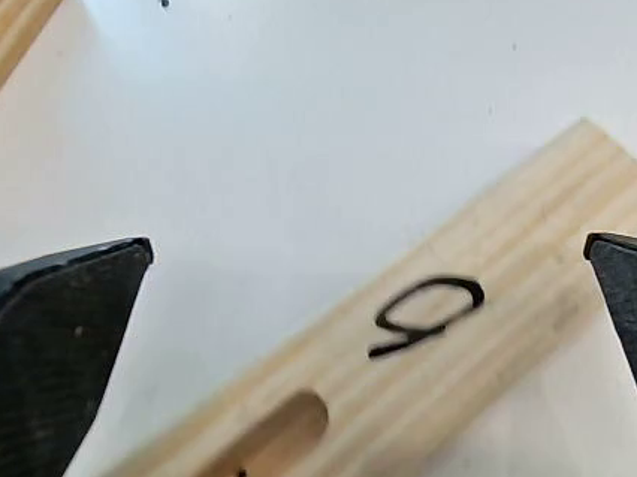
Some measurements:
Which is closer: the point at (x=516, y=370), the point at (x=589, y=171)?
point at (x=516, y=370)
From this vantage point, how far off is the point at (x=429, y=184) in mm? Digits only.
137
distance from camera to the point at (x=422, y=298) in mm? Digits only.
116
Ranking the point at (x=443, y=160) and the point at (x=289, y=374) by distance from the camera, which comes out farther?
point at (x=443, y=160)
